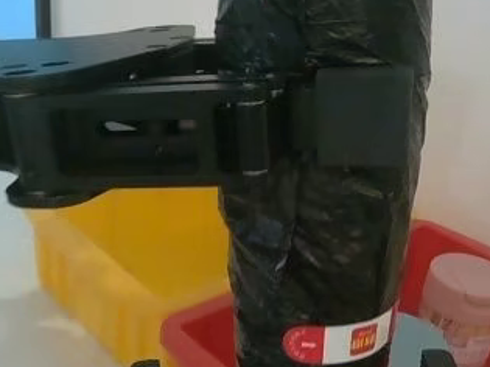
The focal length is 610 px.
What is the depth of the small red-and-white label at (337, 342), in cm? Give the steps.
True size ≈ 2.6 cm
Edge pixels: (285, 352), (392, 332)
Size in the image = √((392 - 285)² + (352 - 332)²) = 109 px
Depth = focal length × true size / size in the image = 610 × 2.6 / 109 = 14.6 cm
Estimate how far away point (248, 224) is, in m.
0.129
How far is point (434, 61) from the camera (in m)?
0.480
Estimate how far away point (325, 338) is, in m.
0.135
